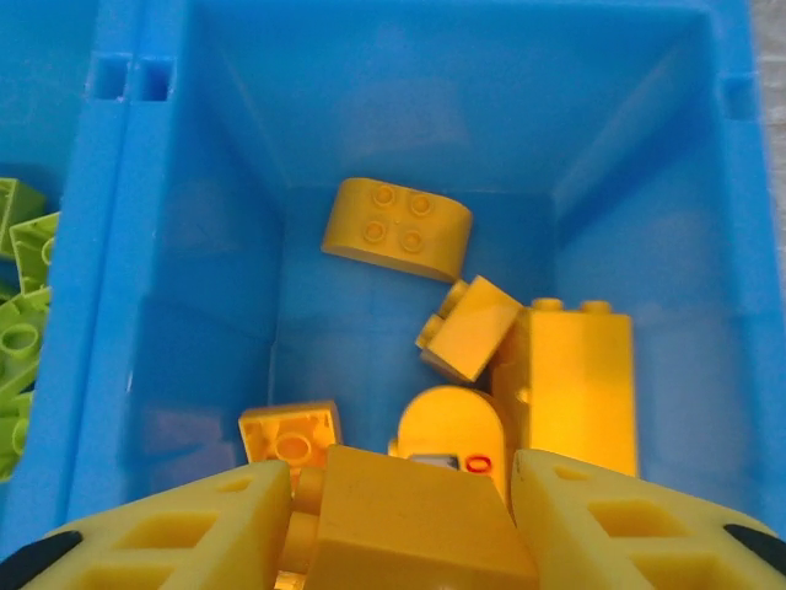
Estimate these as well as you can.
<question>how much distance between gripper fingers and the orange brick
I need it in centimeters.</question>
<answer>2.0cm</answer>
